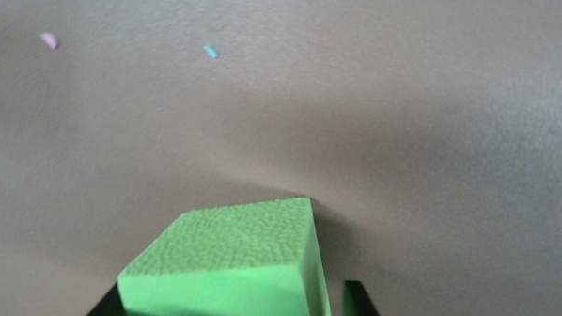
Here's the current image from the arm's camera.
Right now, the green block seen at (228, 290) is 6.0cm from the gripper tips.
